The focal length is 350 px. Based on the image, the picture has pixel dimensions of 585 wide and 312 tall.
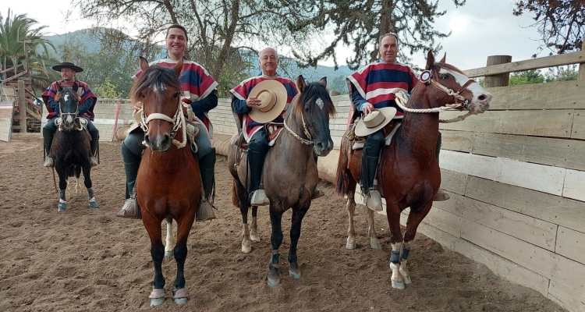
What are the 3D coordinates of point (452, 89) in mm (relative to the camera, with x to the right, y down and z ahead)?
(1498, -623, 3238)

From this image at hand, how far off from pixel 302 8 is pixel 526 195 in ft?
39.9

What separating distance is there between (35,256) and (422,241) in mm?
5002

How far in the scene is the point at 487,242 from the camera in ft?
12.9

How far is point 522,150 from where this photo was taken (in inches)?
139

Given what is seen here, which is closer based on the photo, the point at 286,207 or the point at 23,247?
the point at 286,207

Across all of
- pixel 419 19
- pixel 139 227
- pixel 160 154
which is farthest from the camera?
pixel 419 19

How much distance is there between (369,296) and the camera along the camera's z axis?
11.4ft

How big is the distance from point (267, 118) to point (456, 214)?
8.87 feet

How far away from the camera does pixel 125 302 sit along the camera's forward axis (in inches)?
128

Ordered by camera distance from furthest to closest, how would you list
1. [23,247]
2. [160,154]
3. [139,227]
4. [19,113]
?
1. [19,113]
2. [139,227]
3. [23,247]
4. [160,154]

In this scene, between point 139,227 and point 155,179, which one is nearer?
point 155,179

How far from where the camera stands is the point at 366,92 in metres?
4.27

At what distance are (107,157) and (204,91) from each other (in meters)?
10.1

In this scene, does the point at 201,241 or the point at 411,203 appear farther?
the point at 201,241

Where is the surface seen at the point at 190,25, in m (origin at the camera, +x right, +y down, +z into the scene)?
(-3.97, -5.10, 13.52)

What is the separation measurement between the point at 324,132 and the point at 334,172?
471cm

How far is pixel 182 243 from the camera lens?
10.9 ft

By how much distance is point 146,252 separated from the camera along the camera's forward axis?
4387 mm

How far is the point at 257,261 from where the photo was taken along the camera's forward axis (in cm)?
427

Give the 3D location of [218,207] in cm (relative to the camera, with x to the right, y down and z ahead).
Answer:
(-147, 102, 690)

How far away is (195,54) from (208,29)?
46.0 inches

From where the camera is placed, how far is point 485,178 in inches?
157
